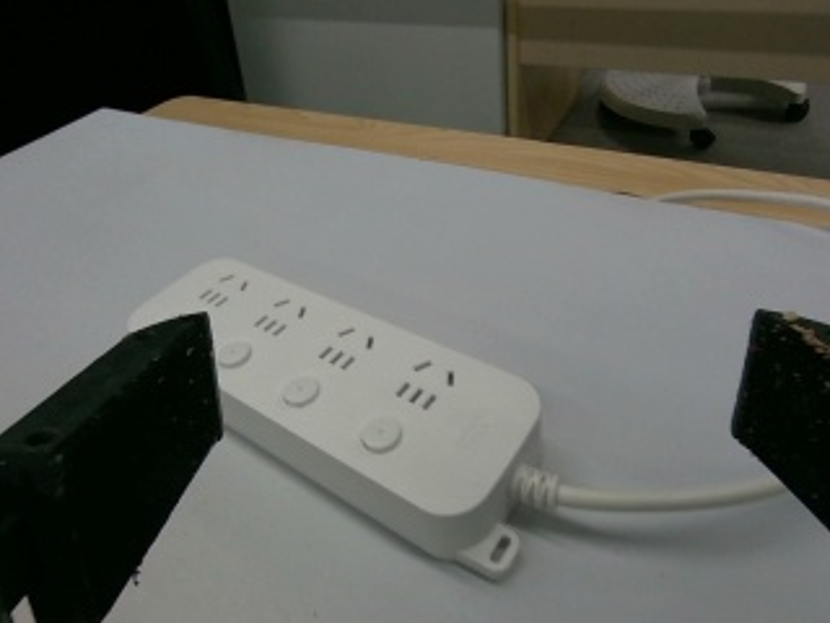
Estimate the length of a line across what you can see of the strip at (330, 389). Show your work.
Physical span ≈ 7.3 cm
Opposite edges: (293, 466), (368, 315)
Span in pixels = √((368 − 293)² + (466 − 315)²) = 169 px
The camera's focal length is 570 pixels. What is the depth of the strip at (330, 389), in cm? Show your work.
Distance = focal length × physical span / span in pixels = 570 × 7.3 / 169 = 24.6 cm
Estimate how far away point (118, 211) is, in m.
0.44
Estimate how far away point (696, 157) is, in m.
1.63
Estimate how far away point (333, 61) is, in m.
1.56
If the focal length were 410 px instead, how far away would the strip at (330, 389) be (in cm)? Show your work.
Distance = focal length × physical span / span in pixels = 410 × 7.3 / 169 = 17.7 cm
